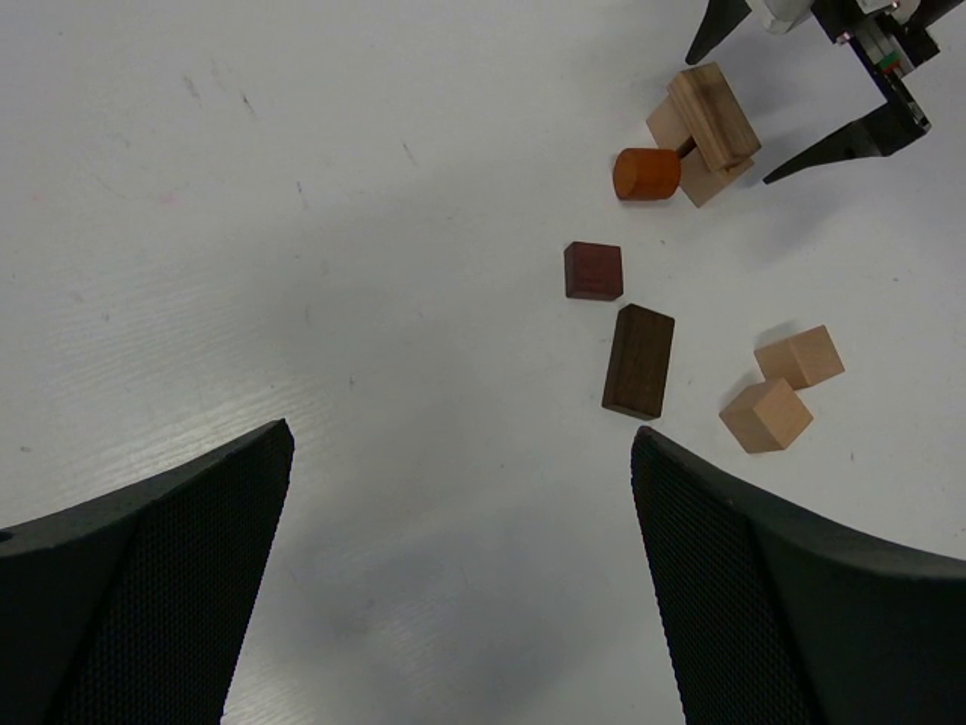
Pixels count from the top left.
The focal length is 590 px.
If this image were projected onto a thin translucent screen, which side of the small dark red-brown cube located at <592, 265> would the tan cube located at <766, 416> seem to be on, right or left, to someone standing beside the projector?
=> right
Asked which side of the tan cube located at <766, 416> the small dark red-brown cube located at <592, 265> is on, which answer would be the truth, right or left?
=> left
